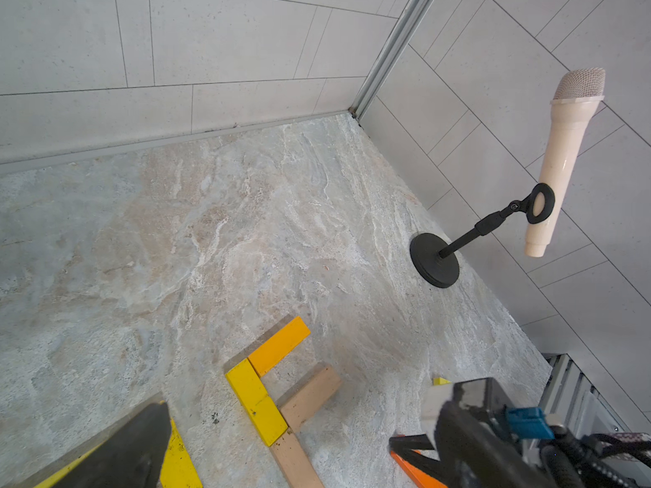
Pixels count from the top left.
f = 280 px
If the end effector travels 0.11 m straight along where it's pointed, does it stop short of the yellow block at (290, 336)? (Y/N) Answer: Y
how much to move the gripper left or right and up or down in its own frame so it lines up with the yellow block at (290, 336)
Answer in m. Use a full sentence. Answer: In the end effector's frame, pointing the fingers straight at the yellow block at (290, 336) calls for a shift of 0.016 m to the left and 0.177 m down.
